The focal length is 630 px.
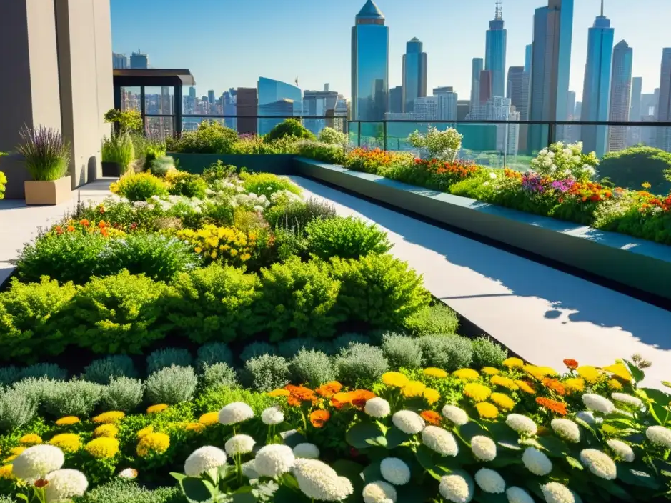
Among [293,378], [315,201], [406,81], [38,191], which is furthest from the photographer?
[406,81]

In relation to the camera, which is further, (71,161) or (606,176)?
(71,161)

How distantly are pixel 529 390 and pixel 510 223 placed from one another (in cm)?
441

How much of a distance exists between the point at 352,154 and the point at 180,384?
11095mm

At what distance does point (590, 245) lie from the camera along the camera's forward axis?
5.41 metres

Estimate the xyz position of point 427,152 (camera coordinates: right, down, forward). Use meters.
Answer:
(1.61, -1.73, 10.90)

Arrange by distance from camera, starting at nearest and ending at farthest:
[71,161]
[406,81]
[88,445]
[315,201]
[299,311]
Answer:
[88,445] → [299,311] → [315,201] → [71,161] → [406,81]

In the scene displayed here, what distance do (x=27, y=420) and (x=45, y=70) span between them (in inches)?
362

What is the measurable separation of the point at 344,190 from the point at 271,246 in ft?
23.5

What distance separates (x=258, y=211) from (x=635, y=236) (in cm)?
364

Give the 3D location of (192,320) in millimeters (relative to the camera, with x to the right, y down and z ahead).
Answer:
(-821, 396, 3606)

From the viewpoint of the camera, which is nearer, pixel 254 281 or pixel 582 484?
pixel 582 484

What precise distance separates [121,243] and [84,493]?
2761mm

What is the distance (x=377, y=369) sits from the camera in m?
3.03

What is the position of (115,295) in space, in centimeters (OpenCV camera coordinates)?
(-126, 25, 359)

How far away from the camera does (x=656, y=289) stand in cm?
475

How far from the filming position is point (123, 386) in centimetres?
288

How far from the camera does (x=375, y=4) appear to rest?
3126 inches

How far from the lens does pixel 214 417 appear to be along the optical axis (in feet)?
7.73

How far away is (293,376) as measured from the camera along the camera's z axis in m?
3.15

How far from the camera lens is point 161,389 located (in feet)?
9.53

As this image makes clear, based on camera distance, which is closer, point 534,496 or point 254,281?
point 534,496

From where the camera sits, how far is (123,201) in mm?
7633
